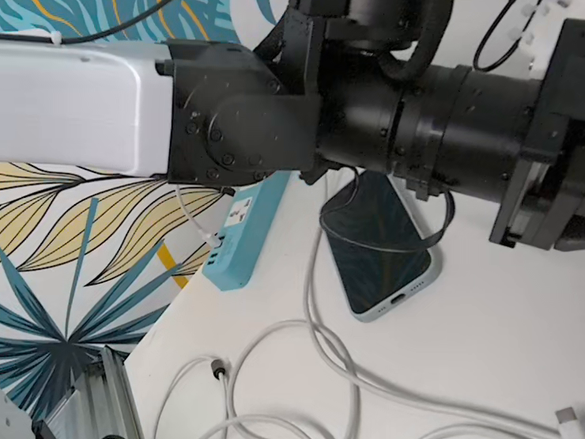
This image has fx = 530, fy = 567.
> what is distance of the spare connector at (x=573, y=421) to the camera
29.0 cm
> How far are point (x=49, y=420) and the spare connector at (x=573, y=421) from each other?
64.9 cm
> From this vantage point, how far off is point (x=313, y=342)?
43.4 cm
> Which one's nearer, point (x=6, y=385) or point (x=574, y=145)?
Point (x=574, y=145)
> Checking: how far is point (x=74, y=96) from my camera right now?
23.9 cm
